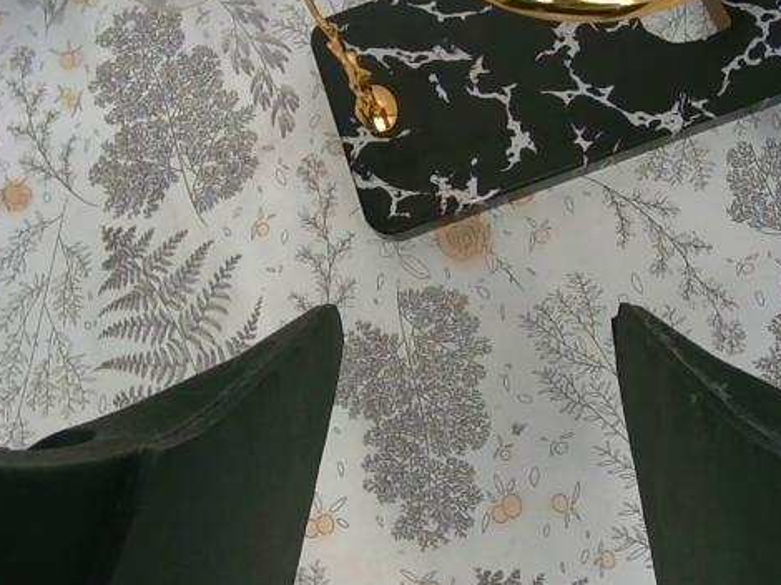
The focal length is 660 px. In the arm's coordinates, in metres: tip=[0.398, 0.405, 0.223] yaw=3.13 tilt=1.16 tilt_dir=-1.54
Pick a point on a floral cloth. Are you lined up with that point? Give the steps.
Floral cloth: at (152, 191)
Spot straight below the gripper: (513, 382)
Gap right in the image ≈ -0.214 m
Gap up in the image ≈ 0.111 m
Image right, in the arm's axes = (cos(yaw), sin(yaw)) = (cos(3.13), sin(3.13)) = (-1.000, 0.012)
Image up, in the arm's axes = (-sin(yaw), cos(yaw)) = (-0.012, -1.000)
Move = gap right · image right + gap up · image up = -0.214 · (-1.000, 0.012) + 0.111 · (-0.012, -1.000) = (0.213, -0.114) m
Target = tip + move = (0.398, 0.405) + (0.213, -0.114) = (0.611, 0.291) m
Length of the move = √(0.213² + (-0.114)²) = 0.242 m
Lined up (within 0.02 m)? 0.242 ≥ 0.02, so no
